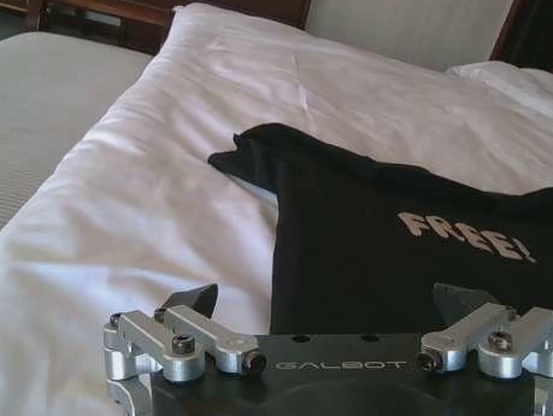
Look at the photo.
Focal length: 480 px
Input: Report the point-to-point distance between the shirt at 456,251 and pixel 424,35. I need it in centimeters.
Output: Approx. 348.5 cm
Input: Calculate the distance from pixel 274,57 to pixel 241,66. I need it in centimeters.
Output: Approx. 15.6 cm
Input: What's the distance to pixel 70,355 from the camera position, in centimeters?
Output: Approx. 29.6 cm
